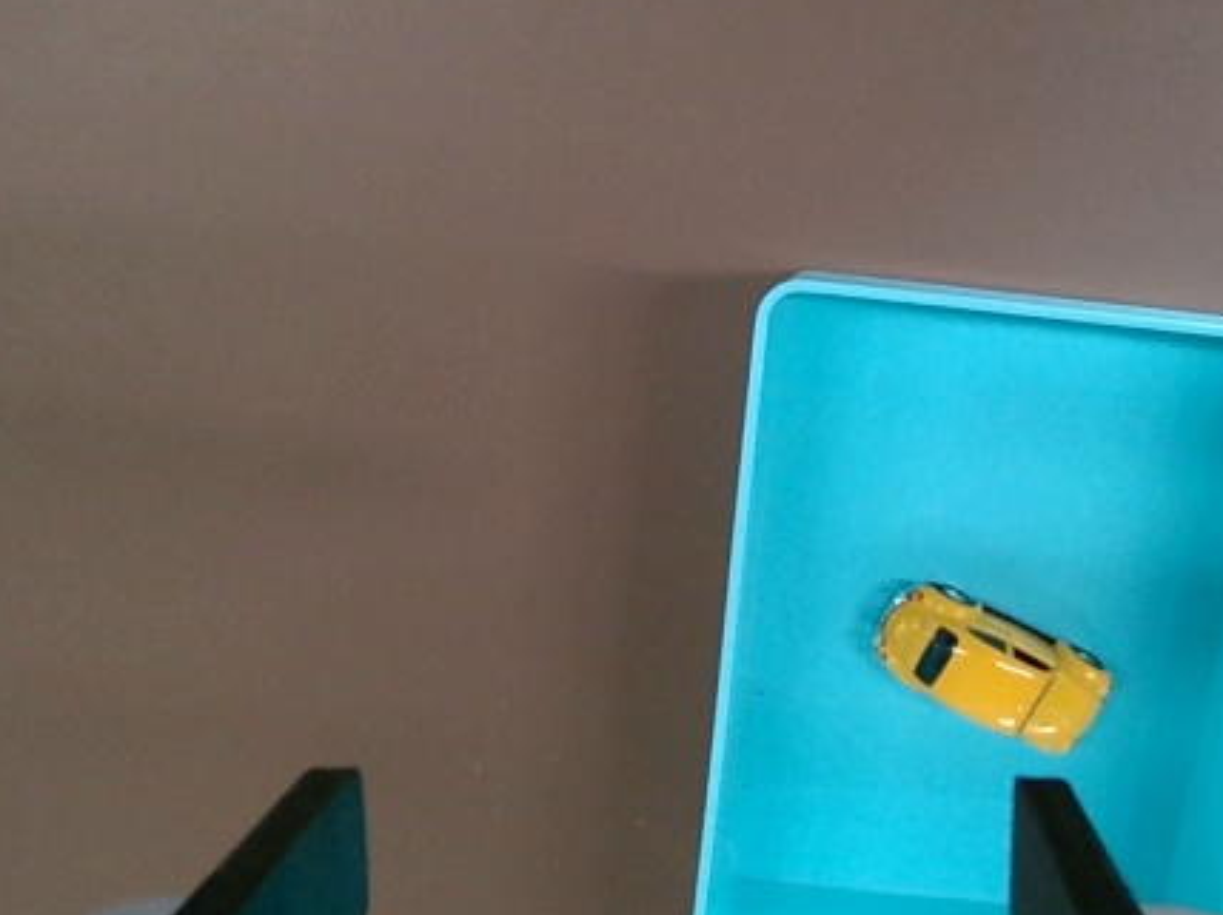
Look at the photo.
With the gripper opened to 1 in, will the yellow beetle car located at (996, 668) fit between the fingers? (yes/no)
No.
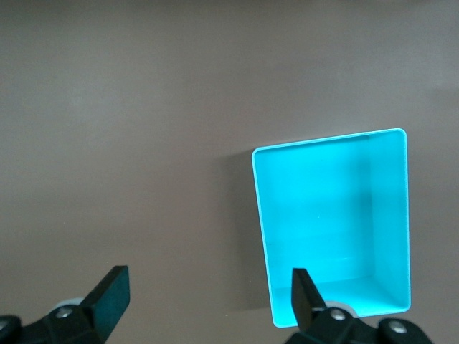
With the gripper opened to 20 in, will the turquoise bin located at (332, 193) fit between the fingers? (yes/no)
Yes.
